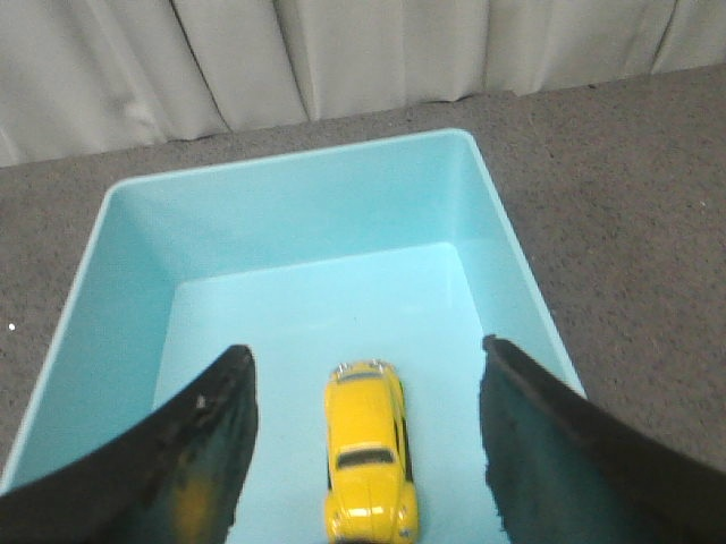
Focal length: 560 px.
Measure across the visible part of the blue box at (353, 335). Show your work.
Physical size ≈ 24.2 cm
Edges: (54, 334), (558, 337)
Apparent size = √((558 − 54)² + (337 − 334)²) = 504 px
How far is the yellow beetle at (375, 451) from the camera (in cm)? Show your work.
Physical size ≈ 4.2 cm
Edges: (328, 451), (408, 451)
Apparent size = 408 − 328 = 80 px
Depth = focal length × physical size ÷ apparent size = 560 × 4.2 ÷ 80 = 29.4 cm
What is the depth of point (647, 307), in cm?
37.6
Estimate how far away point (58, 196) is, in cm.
54.0
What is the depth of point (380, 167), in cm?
37.1
